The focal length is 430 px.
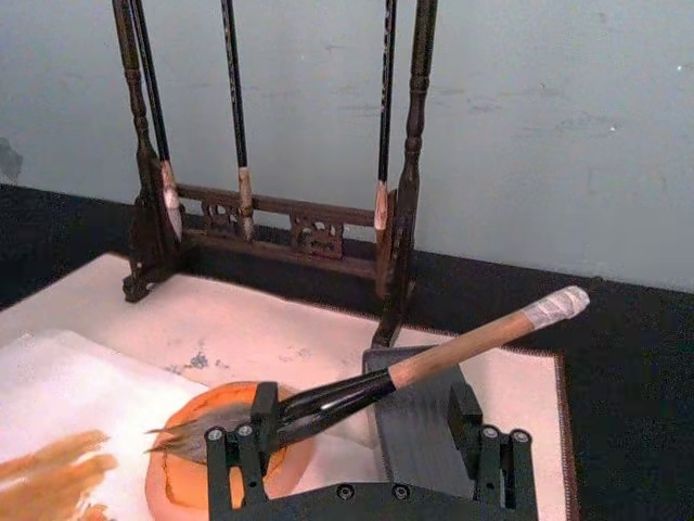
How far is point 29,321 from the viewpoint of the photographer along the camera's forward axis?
0.39m

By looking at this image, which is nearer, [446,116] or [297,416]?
[297,416]

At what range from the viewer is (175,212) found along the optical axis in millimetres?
400

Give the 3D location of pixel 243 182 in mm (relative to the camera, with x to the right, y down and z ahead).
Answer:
(-84, -65, 354)

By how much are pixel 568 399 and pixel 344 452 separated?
0.17 m

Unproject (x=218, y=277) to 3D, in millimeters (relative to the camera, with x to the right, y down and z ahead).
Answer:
(-135, 18, 459)

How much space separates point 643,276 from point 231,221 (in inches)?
16.67

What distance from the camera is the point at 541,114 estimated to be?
40.9 cm

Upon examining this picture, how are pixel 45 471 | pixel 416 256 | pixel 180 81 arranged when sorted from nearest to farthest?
pixel 45 471
pixel 416 256
pixel 180 81

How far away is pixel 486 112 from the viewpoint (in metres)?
0.43

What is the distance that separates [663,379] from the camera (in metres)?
0.32

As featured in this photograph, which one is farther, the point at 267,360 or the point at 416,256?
the point at 416,256

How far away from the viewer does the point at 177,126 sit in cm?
56.9

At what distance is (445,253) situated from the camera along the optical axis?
1.682 feet

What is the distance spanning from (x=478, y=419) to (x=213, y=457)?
0.288 ft

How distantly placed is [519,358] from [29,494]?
1.117ft

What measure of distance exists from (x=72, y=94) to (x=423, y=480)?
684 mm

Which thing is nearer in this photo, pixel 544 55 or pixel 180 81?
pixel 544 55

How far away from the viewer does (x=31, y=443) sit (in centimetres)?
27.5

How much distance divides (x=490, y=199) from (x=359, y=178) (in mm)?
151

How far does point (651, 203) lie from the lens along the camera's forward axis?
0.41 meters

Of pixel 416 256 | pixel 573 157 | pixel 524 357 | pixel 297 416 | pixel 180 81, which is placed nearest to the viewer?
pixel 297 416

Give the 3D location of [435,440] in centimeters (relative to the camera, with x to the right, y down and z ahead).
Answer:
(4.8, 9.4, 22.4)
